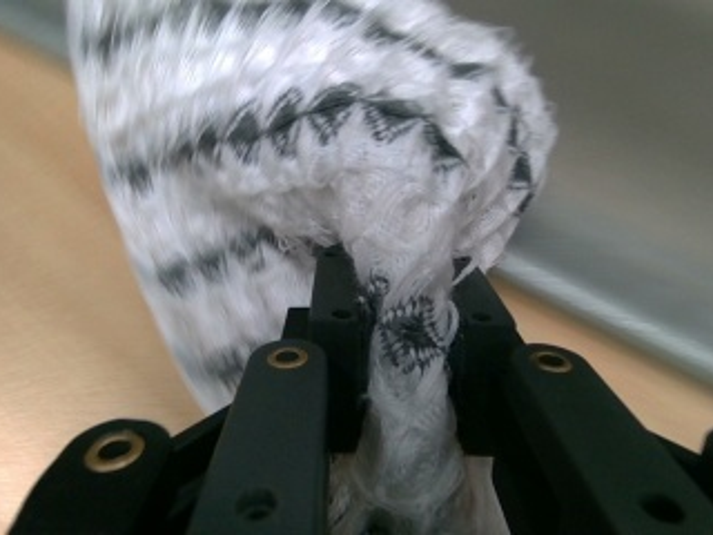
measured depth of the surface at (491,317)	8.0 centimeters
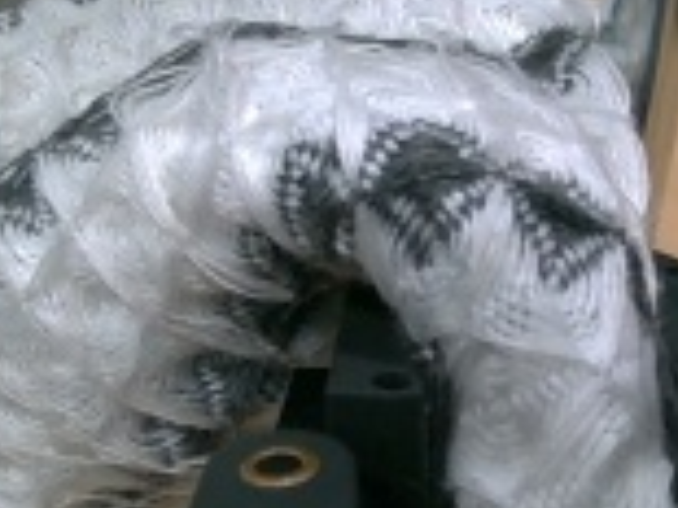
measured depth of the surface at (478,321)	7.7 centimeters
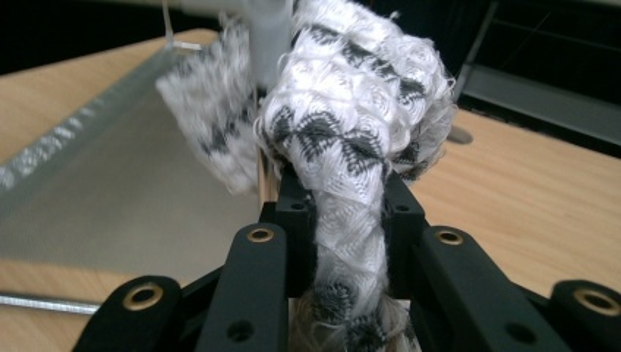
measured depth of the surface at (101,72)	46.7 centimeters
